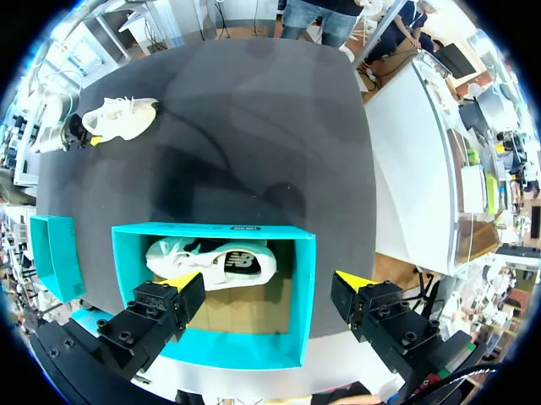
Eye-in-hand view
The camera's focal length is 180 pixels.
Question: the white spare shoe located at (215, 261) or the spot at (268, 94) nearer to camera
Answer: the white spare shoe located at (215, 261)

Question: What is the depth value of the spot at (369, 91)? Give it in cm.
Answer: 124.6cm

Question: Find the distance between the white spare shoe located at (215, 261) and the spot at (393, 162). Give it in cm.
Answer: 109.8cm

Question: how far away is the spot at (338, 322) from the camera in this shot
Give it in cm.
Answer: 41.0cm

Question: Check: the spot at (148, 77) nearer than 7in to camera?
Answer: no

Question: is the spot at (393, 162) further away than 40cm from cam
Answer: yes

